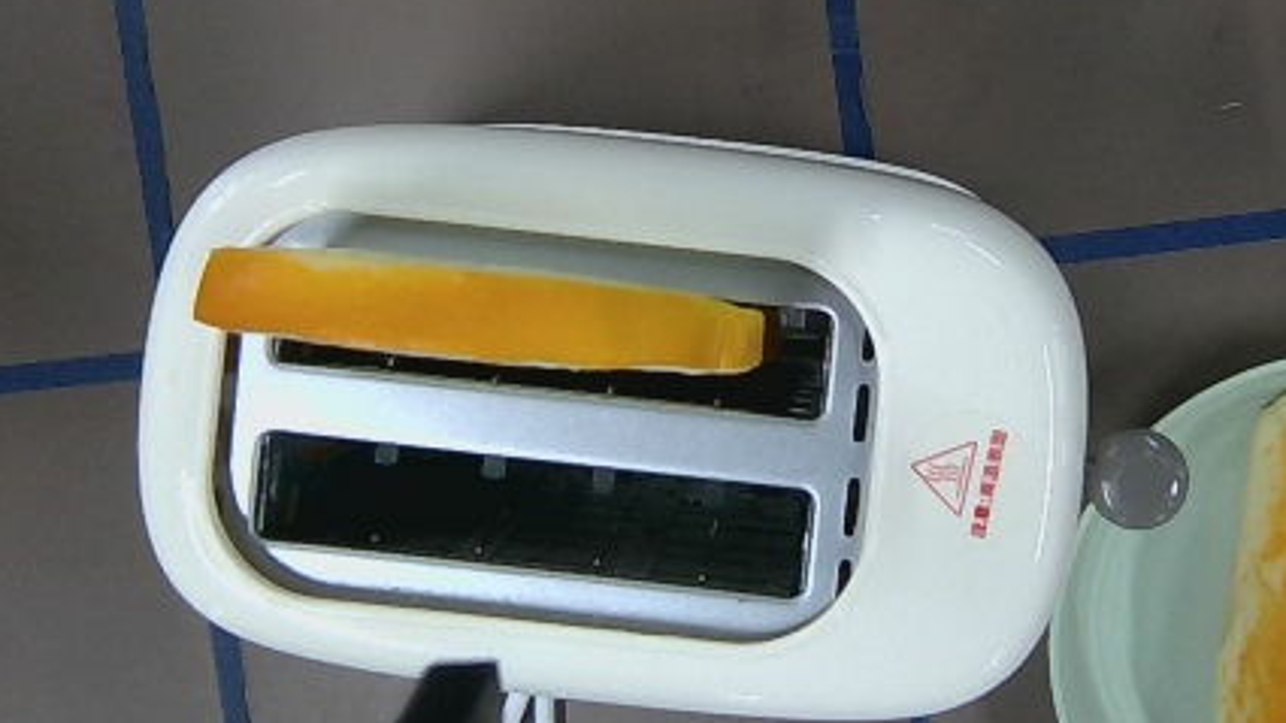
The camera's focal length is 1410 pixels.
Camera-to-toaster at (827, 530) range? 326 mm
More than 200 mm wide: is that true of the toaster at (827, 530)? True or false? false
What's your best estimate of how long the toaster at (827, 530) is? 219 mm
